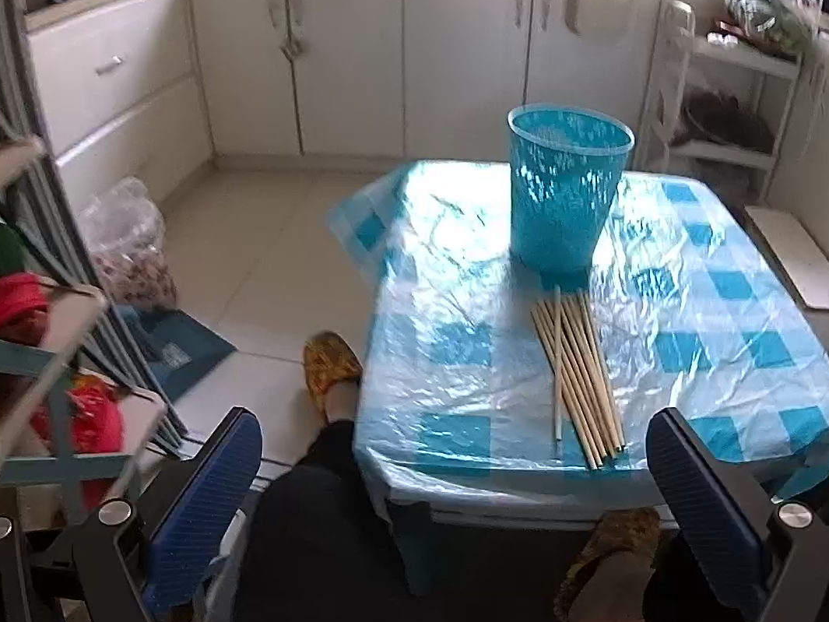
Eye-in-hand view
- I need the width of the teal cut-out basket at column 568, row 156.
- 11.3 centimeters
